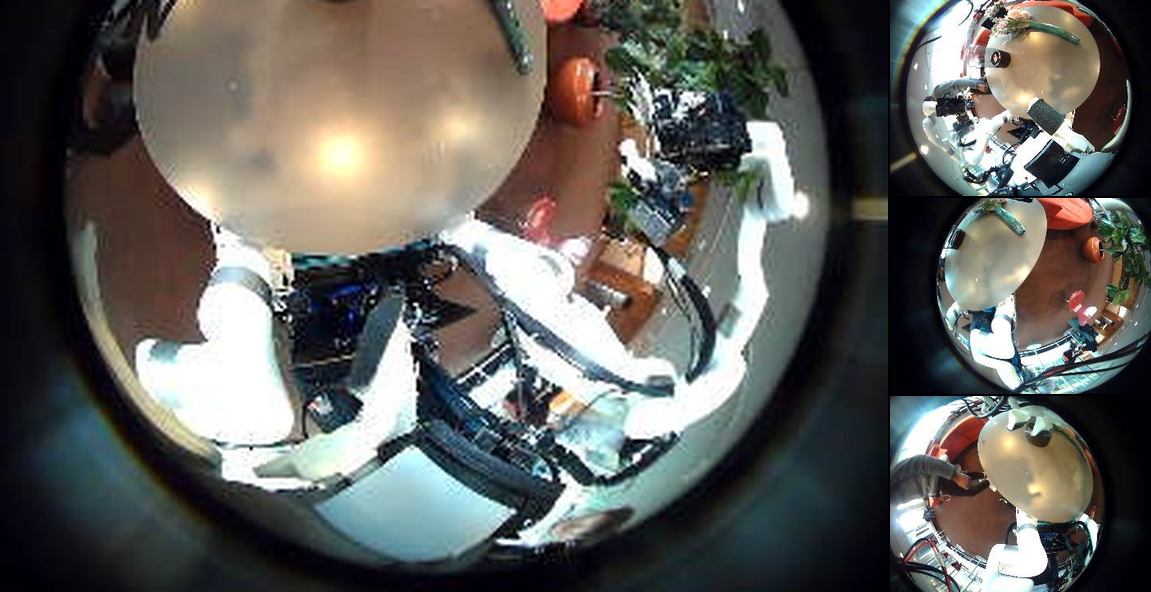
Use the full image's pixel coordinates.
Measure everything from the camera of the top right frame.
Q1. Give the depth of the vase at <999, 58> relative to the camera. Answer in centimeters. Just the number.
A1. 31.9

Q2. Give the depth of the round table at <1053, 78> relative to the camera. Answer in centimeters. Just the number.
A2. 26.5

Q3. Give the depth of the spot at pixel <1051, 105> relative to the camera. Answer in centimeters. Just the number.
A3. 30.5

Q4. Give the depth of the spot at pixel <1035, 75> relative to the camera. Answer in centimeters. Just the number.
A4. 31.5

